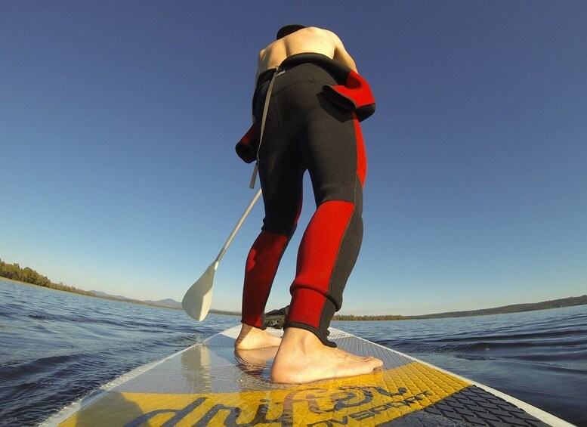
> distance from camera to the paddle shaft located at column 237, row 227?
Roughly 206 cm
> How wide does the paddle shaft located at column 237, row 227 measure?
Roughly 3 cm
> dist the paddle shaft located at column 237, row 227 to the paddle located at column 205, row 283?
Roughly 39 cm
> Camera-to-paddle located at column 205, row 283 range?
Roughly 210 cm
